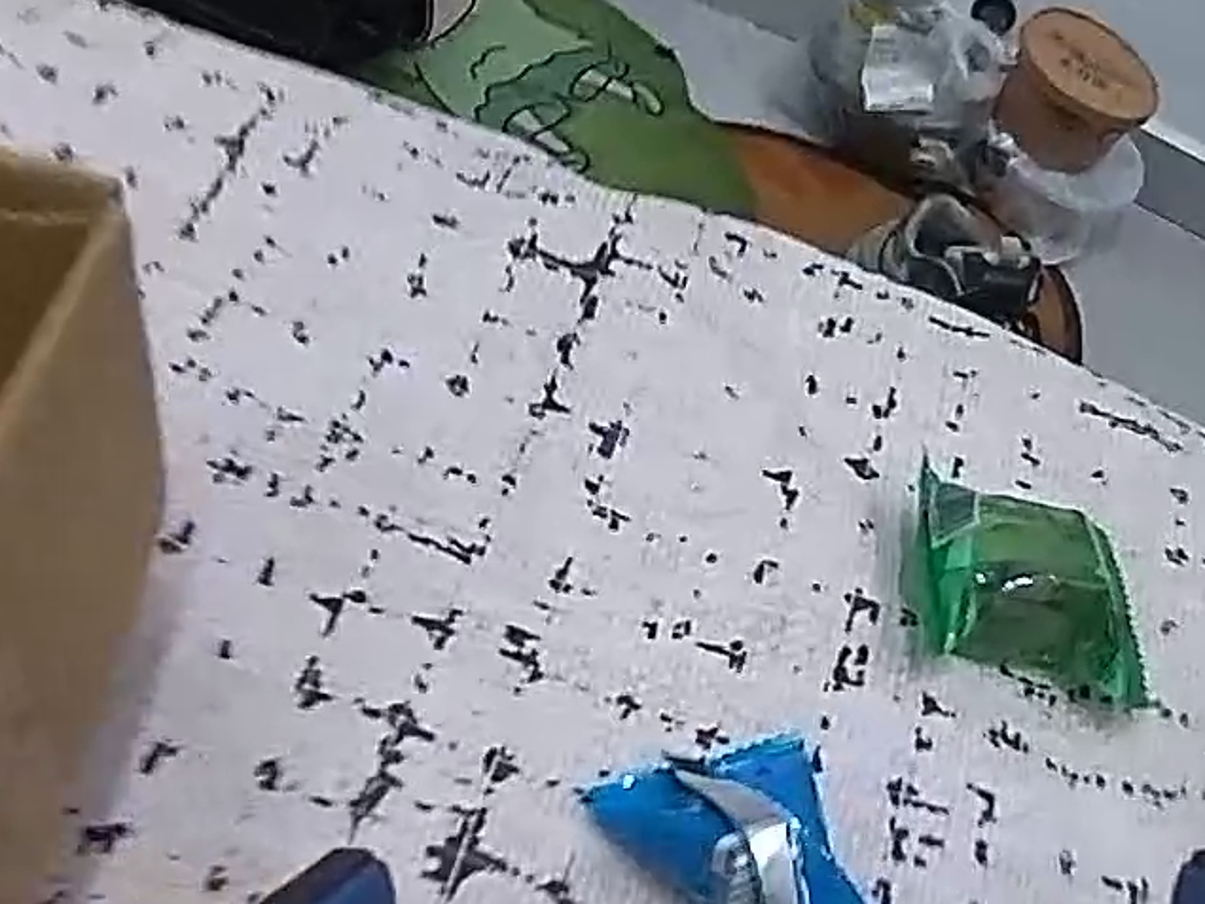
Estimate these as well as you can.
the green packet real width:
2.1 inches
est. distance the green packet at x=1010, y=580 to the black-and-white patterned cloth at x=546, y=470:
4.1 inches
